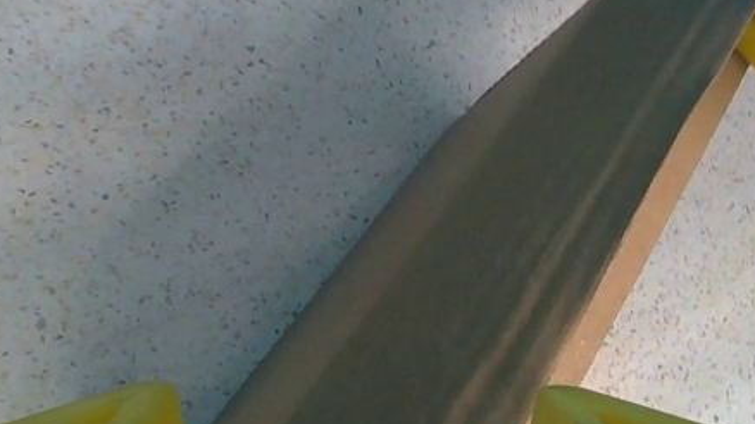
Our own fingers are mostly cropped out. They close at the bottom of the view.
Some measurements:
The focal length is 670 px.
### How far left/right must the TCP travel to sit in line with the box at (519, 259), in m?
0.039 metres to the right

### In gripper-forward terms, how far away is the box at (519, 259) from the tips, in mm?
roughly 68 millimetres

